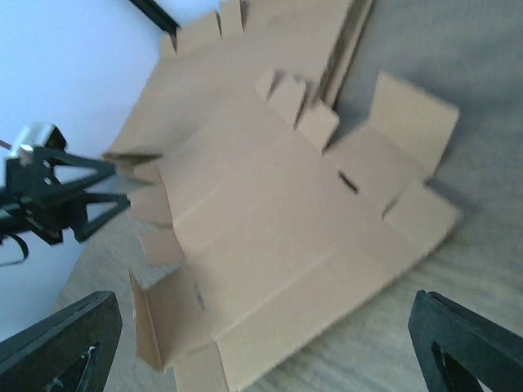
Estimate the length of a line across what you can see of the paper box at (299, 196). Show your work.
True size ≈ 31.5 cm
Opposite edges: (136, 321), (432, 96)
Size in pixels = √((432 − 136)² + (321 − 96)²) = 372 px
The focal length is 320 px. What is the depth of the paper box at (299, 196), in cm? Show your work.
Distance = focal length × true size / size in pixels = 320 × 31.5 / 372 = 27.1 cm
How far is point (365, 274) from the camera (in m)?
0.24
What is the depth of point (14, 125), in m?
0.59
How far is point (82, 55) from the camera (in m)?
0.66
